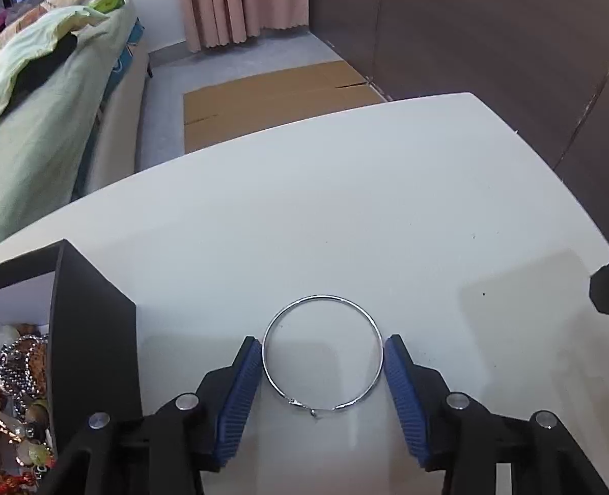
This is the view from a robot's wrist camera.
the spot at (326, 244) behind the spot at (150, 394) (depth) (centimetres) ... 3.7
the spot at (230, 307) depth (from camera) (centimetres) ... 13.7
the spot at (379, 319) observed depth (centimetres) ... 13.1
